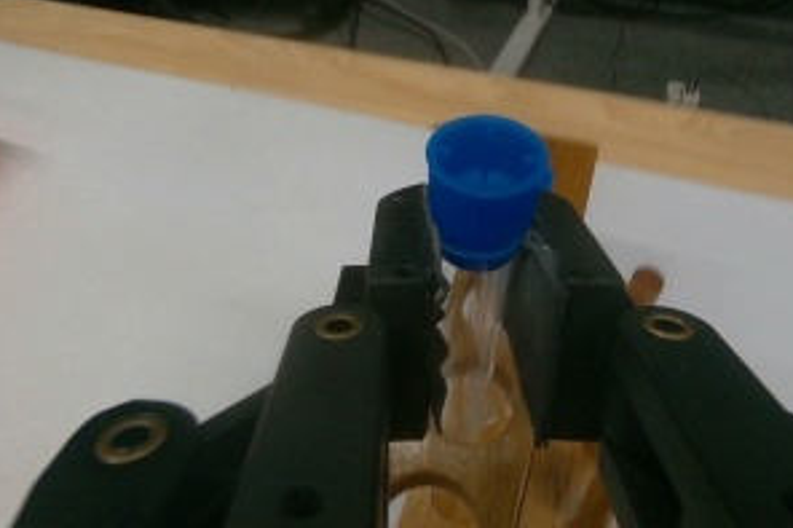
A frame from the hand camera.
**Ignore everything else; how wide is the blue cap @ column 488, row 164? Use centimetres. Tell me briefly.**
For the blue cap @ column 488, row 164, the width is 1.3 cm.

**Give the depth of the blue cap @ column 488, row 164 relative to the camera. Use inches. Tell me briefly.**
From the lens, the blue cap @ column 488, row 164 is about 2.8 in away.

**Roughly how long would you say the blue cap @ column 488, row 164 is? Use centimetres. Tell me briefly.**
From one end to the other, the blue cap @ column 488, row 164 is roughly 1.9 cm.

